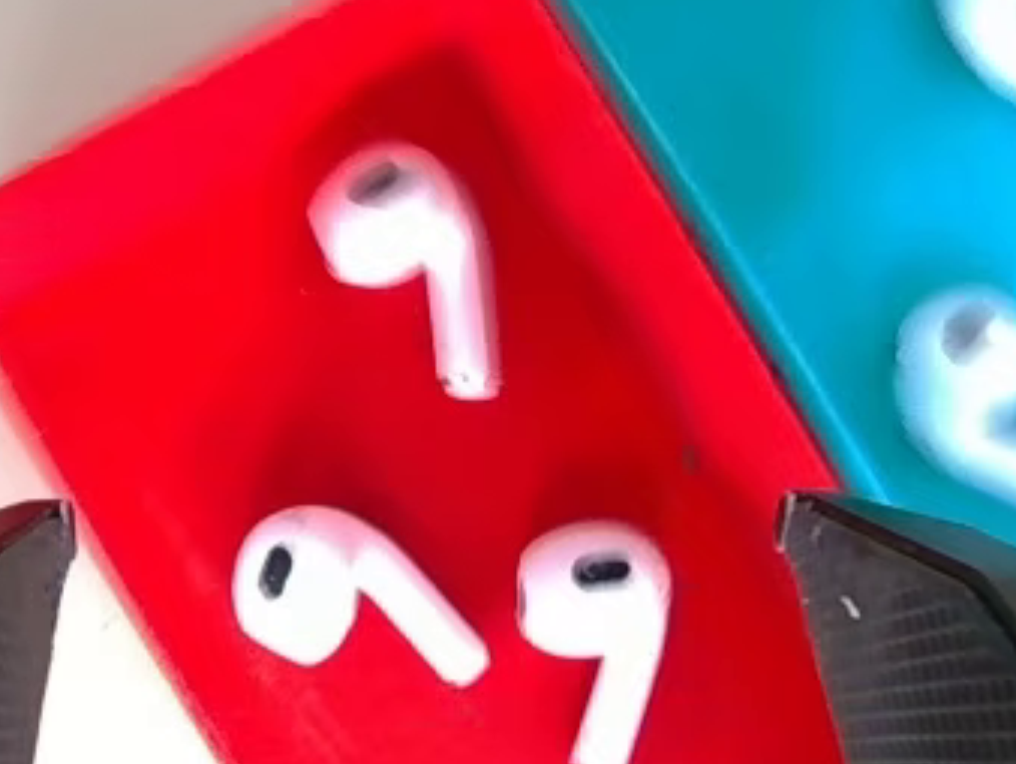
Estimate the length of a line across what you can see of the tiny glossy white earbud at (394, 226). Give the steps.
True size ≈ 3.0 cm
Edges: (338, 169), (493, 328)
Size in the image = √((493 - 338)² + (328 - 169)²) = 222 px
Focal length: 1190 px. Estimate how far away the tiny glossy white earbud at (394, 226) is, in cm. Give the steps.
Distance from the camera = focal length × true size / size in the image = 1190 × 3.0 / 222 = 16.1 cm
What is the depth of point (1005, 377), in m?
0.163
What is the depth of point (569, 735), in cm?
16.5
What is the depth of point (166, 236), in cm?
16.6
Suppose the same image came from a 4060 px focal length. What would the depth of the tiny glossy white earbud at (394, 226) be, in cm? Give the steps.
Distance from the camera = focal length × true size / size in the image = 4060 × 3.0 / 222 = 54.9 cm
